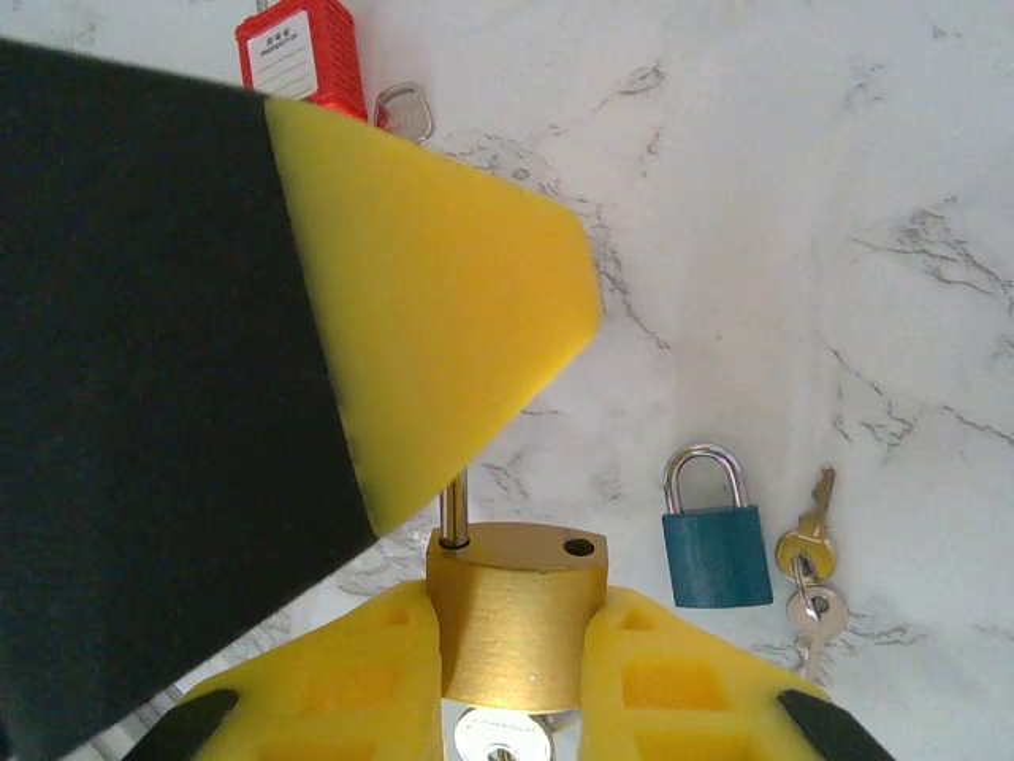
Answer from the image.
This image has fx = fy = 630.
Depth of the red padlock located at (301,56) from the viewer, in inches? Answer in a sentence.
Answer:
Relative to the camera, the red padlock located at (301,56) sits at a depth of 8.2 inches.
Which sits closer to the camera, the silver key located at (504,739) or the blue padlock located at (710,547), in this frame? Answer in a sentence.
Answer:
Of the silver key located at (504,739) and the blue padlock located at (710,547), the camera is closer to the silver key.
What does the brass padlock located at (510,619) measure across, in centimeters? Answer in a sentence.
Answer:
A gripper closing on the brass padlock located at (510,619) needs an opening of about 2.1 centimeters.
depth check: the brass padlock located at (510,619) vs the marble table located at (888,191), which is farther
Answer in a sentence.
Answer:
Checking the brass padlock located at (510,619) against the marble table located at (888,191), the farther from the camera turns out to be the marble table.
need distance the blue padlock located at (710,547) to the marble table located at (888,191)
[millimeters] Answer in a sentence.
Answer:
Measured point to point, the blue padlock located at (710,547) and the marble table located at (888,191) are 100 millimeters apart.
